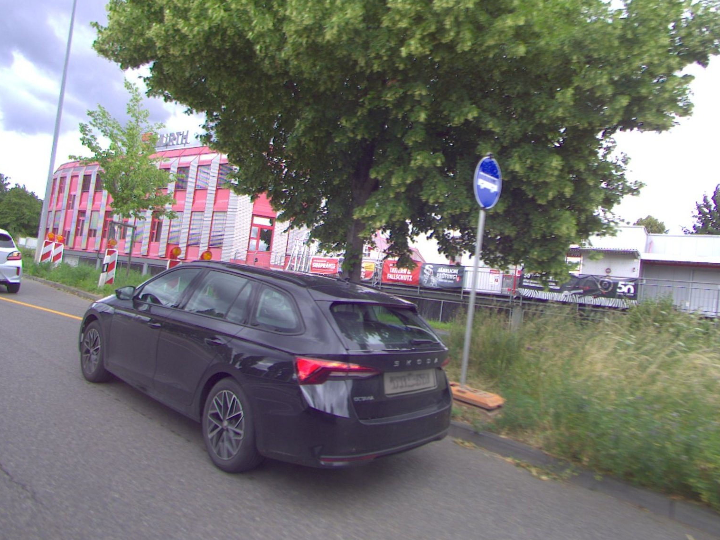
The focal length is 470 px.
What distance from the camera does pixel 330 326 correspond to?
3138mm

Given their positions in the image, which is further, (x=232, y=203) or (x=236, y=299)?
(x=232, y=203)

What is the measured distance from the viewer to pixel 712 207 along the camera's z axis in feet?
153

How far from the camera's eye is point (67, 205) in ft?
132

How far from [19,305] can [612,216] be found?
11.3 metres

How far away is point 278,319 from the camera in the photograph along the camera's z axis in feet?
11.2

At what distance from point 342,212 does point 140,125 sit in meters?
10.6

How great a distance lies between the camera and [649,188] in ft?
23.6

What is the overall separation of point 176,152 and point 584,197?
30.7 meters

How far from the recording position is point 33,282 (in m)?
15.3

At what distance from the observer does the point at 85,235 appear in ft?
124

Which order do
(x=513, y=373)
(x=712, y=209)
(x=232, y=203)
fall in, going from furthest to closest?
(x=712, y=209)
(x=232, y=203)
(x=513, y=373)

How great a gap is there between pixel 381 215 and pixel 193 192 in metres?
26.1

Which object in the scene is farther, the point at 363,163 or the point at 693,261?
the point at 693,261

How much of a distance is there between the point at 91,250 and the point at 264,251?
56.9ft

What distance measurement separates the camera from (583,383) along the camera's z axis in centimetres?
479

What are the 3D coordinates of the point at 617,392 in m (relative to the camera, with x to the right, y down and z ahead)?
(2.61, 1.19, 4.54)

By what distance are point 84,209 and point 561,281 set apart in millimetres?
40012

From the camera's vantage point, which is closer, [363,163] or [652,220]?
[363,163]

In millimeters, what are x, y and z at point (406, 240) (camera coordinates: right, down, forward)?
(934, -564, 9228)

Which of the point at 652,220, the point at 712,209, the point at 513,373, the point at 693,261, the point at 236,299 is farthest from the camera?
the point at 652,220

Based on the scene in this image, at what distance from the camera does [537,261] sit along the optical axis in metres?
6.56

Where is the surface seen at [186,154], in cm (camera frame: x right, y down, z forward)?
(-1111, -717, 3135)
